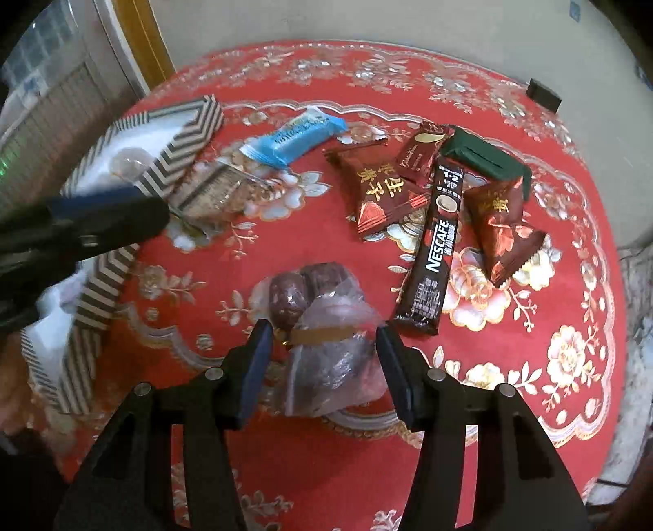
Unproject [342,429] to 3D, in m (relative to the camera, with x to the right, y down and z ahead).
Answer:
(0.010, 0.086, 0.113)

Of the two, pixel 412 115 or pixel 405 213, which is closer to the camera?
pixel 405 213

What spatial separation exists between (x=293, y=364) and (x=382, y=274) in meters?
0.080

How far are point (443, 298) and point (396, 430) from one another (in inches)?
3.06

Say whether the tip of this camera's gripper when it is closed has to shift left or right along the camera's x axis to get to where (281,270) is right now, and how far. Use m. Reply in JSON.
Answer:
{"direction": "left", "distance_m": 0.027}

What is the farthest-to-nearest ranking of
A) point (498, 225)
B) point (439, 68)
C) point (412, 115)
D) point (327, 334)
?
point (439, 68), point (412, 115), point (498, 225), point (327, 334)

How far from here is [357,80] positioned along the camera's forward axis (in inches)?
10.19

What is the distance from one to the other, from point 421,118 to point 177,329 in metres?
0.288

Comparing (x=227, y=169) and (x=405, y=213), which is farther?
(x=227, y=169)

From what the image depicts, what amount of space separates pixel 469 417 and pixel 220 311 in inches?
5.58

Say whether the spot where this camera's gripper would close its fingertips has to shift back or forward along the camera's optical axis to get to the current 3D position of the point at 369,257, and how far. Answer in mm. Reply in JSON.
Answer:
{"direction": "forward", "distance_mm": 24}

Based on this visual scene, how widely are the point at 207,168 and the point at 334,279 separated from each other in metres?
0.172

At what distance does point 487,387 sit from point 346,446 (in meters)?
0.088

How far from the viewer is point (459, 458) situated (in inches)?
1.58

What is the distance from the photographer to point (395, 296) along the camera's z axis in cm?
14.2

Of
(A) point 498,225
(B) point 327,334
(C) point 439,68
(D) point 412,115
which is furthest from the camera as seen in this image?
(C) point 439,68

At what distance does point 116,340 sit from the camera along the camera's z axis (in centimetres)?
14.1

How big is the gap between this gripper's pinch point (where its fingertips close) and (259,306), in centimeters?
4.4

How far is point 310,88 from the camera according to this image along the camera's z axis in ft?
0.831

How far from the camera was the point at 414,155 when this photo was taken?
0.588ft

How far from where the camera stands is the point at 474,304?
0.441 feet

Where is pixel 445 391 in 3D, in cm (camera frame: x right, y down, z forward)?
(3.8, 3.8, 6.4)

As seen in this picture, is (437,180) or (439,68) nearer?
(437,180)

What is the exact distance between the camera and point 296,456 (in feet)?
0.353

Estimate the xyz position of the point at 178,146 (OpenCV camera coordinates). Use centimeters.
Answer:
(-12.7, -10.6, 17.6)

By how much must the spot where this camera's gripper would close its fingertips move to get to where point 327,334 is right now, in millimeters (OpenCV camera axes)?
(1, -10, -32)

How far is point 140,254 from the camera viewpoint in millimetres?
170
